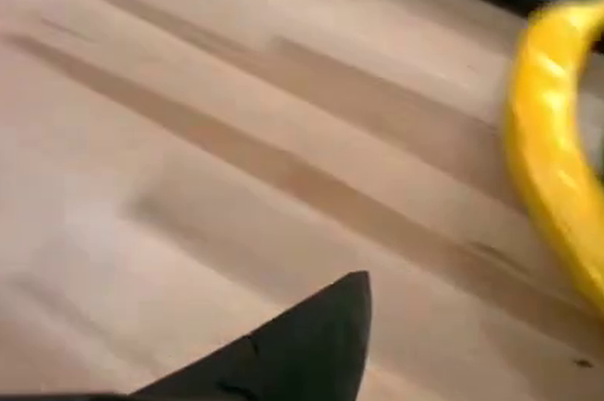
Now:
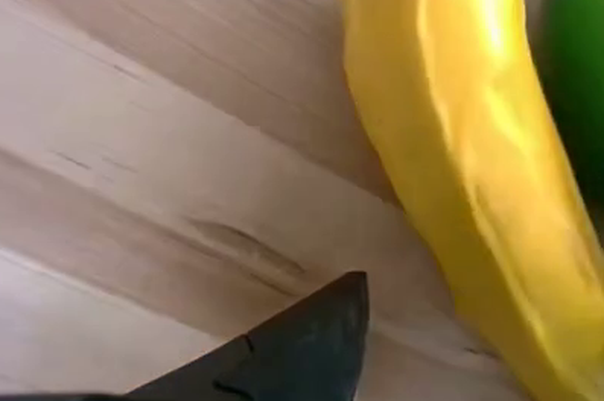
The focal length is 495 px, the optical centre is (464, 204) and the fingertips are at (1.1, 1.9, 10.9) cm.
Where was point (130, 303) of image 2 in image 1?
[444, 281]
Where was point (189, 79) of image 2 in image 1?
[449, 169]
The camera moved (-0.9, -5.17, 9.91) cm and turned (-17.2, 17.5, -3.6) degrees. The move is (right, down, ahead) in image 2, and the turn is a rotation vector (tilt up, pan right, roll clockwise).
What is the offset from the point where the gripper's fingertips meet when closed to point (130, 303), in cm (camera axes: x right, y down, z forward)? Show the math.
Match in image 1: (444, 281)
Lens distortion: small
With the camera's turn undone = (444, 281) rotated by (17.2, -17.5, 3.6) degrees = (284, 124)
Parallax in y = 124 − 303 = -179 px
Pixels from centre = 124 − 204 = -80 px
Depth = (focal length × move down − pixels from centre × move ahead) / parallax = (495 × (-5.17) − (-80) × 9.91) / (-179) = (-2559.15 − (-792.8)) / (-179) = -1766.35 / (-179) = 9.9 cm
Right of the camera = (x − centre x) × depth / focal length = (130 − 464) × 9.9 / 495 = -6.7 cm
Down from the camera = (y − centre y) × depth / focal length = (303 − 204) × 9.9 / 495 = 2.0 cm
From the fingertips = (right, down, depth) − fingertips = (-6.7, 2.0, 9.9) − (1.1, 1.9, 10.9) = (-7.8, 0.1, -1.0) cm
Between the fingers? no
